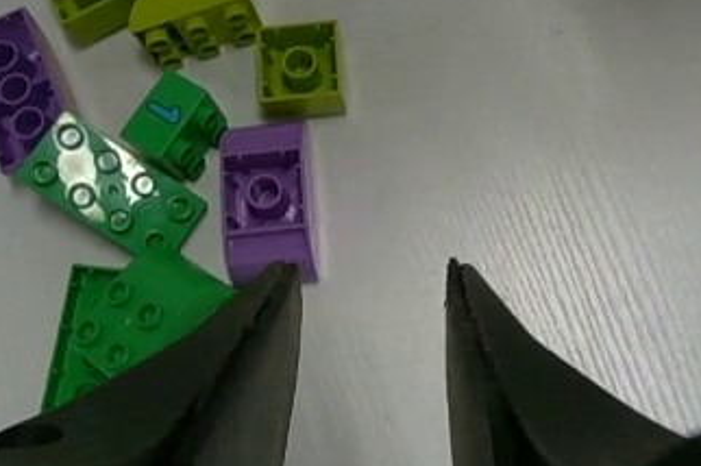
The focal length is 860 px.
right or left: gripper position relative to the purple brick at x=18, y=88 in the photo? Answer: right
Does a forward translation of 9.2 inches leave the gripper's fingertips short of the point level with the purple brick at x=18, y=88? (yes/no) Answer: no
